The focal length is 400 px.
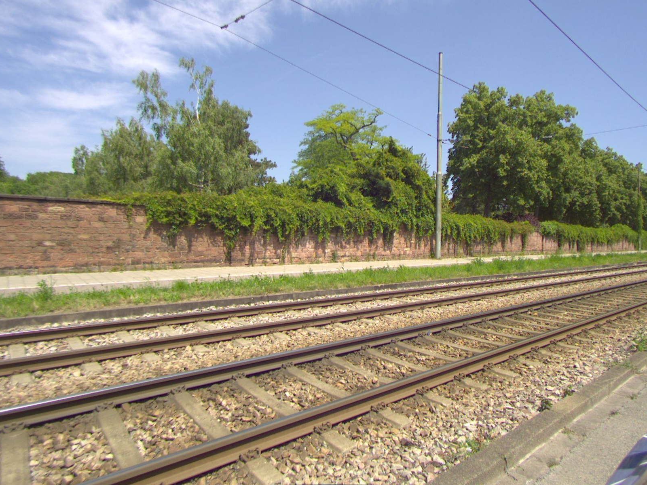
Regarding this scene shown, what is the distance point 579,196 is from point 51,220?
5532 cm

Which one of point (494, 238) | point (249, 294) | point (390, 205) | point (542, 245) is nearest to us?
point (249, 294)

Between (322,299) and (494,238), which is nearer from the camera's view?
(322,299)

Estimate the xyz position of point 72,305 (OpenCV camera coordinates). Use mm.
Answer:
(-4323, 1040, 7041)

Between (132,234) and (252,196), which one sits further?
(252,196)

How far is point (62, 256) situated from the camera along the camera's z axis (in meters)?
11.8

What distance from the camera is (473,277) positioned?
14.3m

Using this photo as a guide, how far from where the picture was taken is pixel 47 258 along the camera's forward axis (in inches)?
454

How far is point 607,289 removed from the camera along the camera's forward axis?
12.2 metres

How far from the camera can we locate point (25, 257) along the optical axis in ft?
36.8

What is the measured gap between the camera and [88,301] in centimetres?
728

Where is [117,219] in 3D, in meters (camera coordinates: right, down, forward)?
(-6.40, -0.68, 12.62)

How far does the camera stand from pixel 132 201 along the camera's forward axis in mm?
12828

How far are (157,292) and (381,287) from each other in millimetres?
5917

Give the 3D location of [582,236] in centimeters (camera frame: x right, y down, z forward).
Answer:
(2718, -65, 4142)

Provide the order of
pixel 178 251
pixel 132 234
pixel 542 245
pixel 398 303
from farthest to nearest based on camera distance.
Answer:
pixel 542 245 → pixel 178 251 → pixel 132 234 → pixel 398 303

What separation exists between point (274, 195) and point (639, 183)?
252 ft

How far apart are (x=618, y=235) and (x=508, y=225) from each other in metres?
31.5

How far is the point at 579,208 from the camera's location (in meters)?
49.1

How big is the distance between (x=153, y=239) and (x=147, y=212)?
86 centimetres

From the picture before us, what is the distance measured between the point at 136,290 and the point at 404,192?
1589 centimetres

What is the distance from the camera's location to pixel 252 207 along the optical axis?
15.0 metres

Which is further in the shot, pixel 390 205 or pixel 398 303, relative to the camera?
pixel 390 205
